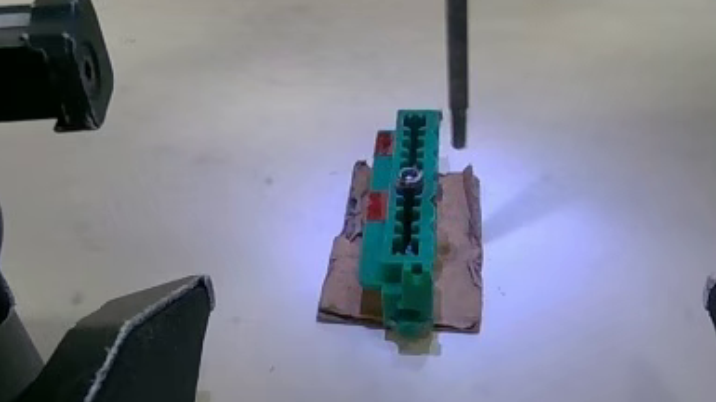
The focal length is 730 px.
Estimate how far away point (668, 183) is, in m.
0.153
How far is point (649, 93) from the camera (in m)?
0.178
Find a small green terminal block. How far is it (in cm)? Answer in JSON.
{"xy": [397, 265], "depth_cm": 11.9}
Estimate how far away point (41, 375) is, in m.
0.068
